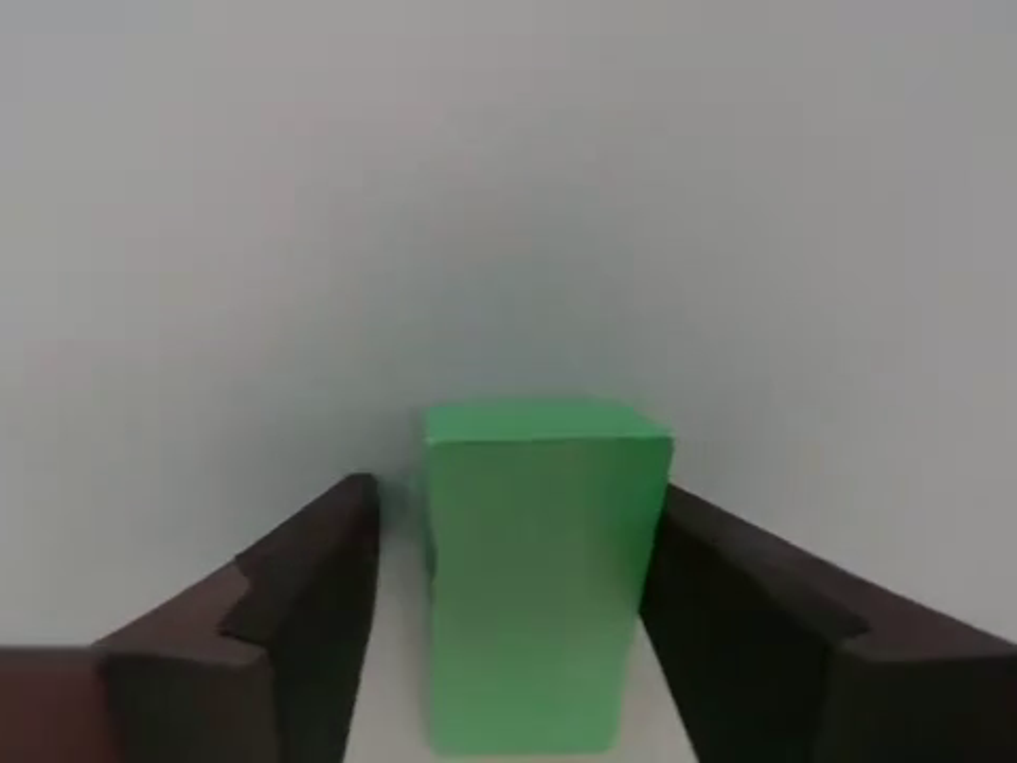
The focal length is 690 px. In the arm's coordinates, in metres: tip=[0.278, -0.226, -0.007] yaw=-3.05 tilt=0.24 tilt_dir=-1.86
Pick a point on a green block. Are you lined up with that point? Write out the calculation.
Green block: pixel (545, 467)
Going straight down, the gripper lands at: (499, 507)
Error right in the picture: about 0.001 m
Error up in the picture: about 0.012 m
Picture right, in the arm's axes = (cos(yaw), sin(yaw)) = (cos(-3.05), sin(-3.05)) = (-0.996, -0.091)
Picture up, in the arm's axes = (-sin(yaw), cos(yaw)) = (0.091, -0.996)
Move = error right * picture right + error up * picture up = 0.001 * (-0.996, -0.091) + 0.012 * (0.091, -0.996) = (0.000, -0.012) m
Goal = tip + move = (0.278, -0.226) + (0.000, -0.012) = (0.278, -0.238) m
Length of the move = sqrt(0.000^2 + (-0.012)^2) = 0.012 m
Lined up (within 0.02 m)? 0.012 < 0.02, so yes
